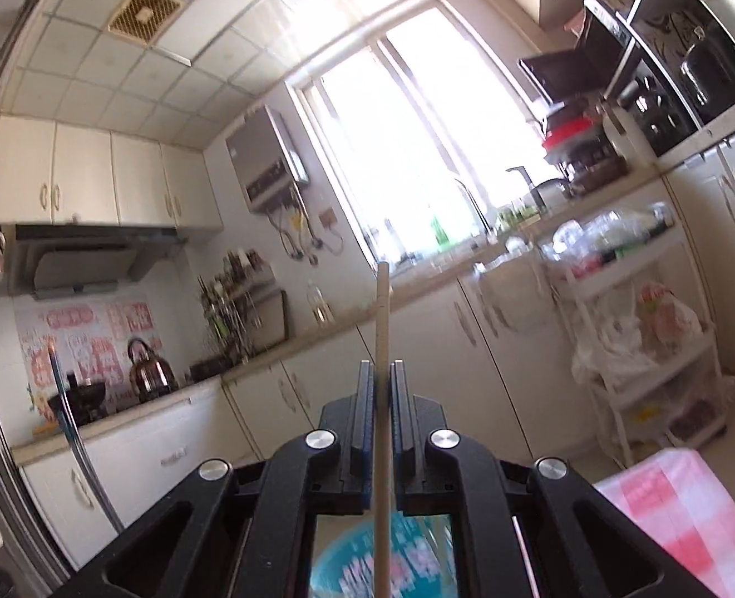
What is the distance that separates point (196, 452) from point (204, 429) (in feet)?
0.386

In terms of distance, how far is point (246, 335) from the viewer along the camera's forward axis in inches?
71.46

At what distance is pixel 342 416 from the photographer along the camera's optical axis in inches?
3.74

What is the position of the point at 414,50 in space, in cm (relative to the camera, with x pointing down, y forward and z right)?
(-142.6, 157.8, 25.4)

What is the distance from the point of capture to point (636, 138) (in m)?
0.782

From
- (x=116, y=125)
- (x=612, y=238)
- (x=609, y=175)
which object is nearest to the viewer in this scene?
(x=612, y=238)

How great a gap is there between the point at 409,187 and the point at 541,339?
1.076 m

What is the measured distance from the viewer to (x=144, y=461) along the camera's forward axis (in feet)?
3.079

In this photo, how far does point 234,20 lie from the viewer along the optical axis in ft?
3.901

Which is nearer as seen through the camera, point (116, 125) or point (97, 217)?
point (97, 217)

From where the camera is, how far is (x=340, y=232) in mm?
1739

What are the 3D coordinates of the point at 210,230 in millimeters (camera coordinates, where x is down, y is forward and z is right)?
(-420, 1947, -981)

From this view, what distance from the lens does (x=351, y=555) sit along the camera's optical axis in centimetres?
22.7

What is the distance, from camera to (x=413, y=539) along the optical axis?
241 millimetres

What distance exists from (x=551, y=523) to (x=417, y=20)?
2.283 metres

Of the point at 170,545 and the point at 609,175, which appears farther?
the point at 609,175

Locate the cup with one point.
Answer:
(341, 585)

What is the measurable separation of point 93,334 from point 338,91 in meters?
1.964
